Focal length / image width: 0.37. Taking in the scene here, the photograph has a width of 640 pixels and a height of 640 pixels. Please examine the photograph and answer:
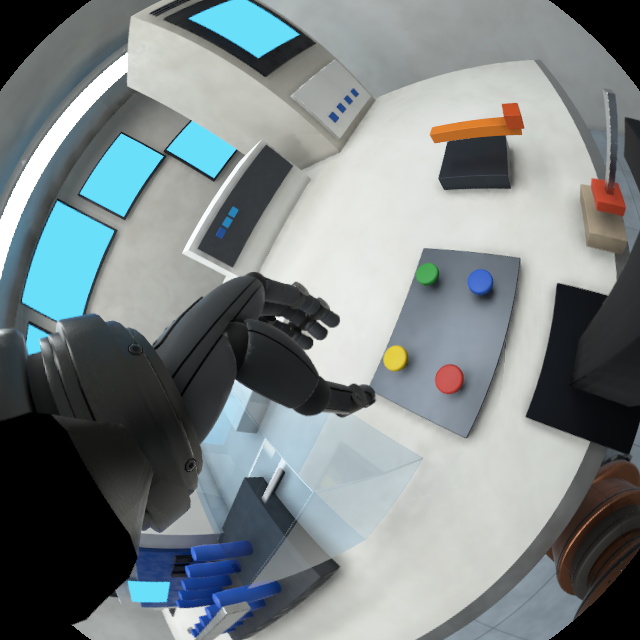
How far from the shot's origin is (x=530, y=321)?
0.26 meters

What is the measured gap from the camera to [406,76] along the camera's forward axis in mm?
1263

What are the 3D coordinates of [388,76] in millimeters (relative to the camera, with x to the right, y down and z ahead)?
(658, -2340, 1342)

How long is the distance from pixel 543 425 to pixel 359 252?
547 millimetres

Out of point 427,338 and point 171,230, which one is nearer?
point 427,338

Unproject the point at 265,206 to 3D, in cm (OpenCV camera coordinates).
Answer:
(-23.4, -48.8, 92.2)

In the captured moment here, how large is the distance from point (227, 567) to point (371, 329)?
73.7cm

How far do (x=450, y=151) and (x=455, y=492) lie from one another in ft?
2.36

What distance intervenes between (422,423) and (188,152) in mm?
3486

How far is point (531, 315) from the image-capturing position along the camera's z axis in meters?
0.26

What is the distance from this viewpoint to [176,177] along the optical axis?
7.387ft

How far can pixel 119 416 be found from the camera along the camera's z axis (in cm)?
3.0

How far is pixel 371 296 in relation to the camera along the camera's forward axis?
1.681ft

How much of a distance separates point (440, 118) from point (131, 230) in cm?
314.5

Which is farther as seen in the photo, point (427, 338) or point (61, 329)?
point (427, 338)

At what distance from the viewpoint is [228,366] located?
0.07 metres

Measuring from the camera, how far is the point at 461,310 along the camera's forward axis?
0.34 metres

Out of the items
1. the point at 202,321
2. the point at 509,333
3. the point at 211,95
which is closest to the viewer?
the point at 202,321

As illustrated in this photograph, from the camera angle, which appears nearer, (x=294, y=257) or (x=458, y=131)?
(x=458, y=131)

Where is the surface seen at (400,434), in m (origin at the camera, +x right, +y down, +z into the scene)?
(0.136, 0.194, 0.353)

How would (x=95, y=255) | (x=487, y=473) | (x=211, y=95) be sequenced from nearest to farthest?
(x=487, y=473) < (x=211, y=95) < (x=95, y=255)

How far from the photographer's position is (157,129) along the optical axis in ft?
6.04

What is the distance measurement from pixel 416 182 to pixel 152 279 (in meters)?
3.02
